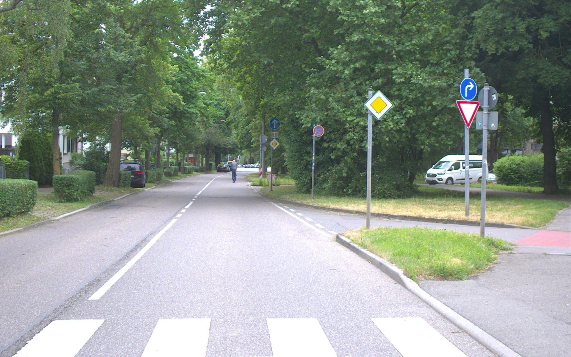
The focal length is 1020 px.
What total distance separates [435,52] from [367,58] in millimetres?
7811

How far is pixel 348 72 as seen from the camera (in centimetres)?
3873

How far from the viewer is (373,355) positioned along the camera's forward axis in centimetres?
819

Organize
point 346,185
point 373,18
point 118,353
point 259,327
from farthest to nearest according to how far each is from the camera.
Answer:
1. point 346,185
2. point 373,18
3. point 259,327
4. point 118,353

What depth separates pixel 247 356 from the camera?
805 centimetres

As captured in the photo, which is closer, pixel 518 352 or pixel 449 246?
pixel 518 352

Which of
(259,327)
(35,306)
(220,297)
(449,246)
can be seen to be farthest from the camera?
(449,246)

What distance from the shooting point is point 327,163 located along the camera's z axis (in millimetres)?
43628

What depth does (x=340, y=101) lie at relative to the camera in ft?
128

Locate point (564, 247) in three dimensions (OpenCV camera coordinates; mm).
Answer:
(5236, 1334, 18997)

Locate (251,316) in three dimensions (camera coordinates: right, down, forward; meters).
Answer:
(-0.32, 1.39, 10.11)

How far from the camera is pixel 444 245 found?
15.4 metres

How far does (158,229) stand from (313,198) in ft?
54.7

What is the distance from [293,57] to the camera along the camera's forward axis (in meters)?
51.5

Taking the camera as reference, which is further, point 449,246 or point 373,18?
point 373,18

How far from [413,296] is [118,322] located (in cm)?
368

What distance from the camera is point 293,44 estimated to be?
52.1 meters

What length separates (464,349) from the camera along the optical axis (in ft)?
28.1

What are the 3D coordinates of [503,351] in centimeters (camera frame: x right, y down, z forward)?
(179, 143, 832)

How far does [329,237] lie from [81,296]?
9792mm

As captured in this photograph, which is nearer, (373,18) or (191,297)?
(191,297)

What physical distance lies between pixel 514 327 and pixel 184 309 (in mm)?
3349

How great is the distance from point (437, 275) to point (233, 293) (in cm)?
260
